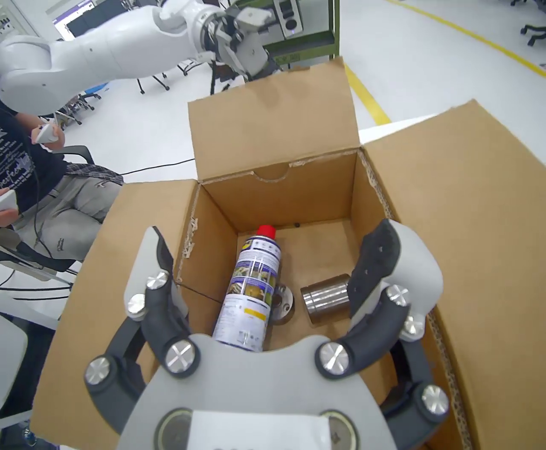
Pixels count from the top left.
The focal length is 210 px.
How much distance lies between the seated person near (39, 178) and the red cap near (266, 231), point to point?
Around 85.6 cm
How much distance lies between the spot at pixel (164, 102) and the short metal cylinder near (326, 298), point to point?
Around 301.9 cm
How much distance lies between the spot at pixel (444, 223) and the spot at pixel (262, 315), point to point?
Around 21.8 cm
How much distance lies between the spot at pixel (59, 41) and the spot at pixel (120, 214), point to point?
Around 33.6 cm
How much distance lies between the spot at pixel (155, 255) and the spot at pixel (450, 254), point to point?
Around 20.3 cm
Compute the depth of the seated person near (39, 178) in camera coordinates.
Around 67.0 cm
